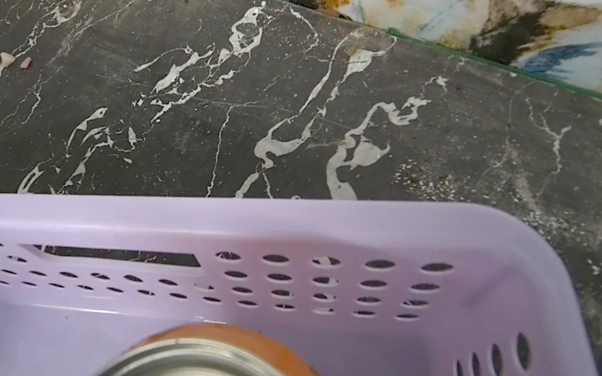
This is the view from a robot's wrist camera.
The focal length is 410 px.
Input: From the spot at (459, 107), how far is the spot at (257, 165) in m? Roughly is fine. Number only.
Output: 0.11
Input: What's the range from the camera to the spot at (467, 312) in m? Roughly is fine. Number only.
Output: 0.15
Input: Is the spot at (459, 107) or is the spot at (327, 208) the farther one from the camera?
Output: spot at (459, 107)
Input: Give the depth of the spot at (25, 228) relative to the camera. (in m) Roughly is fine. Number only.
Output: 0.12
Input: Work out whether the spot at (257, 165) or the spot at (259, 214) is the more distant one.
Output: spot at (257, 165)
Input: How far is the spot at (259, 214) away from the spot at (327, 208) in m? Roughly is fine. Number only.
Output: 0.02
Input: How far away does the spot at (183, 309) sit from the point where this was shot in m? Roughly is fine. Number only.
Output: 0.18
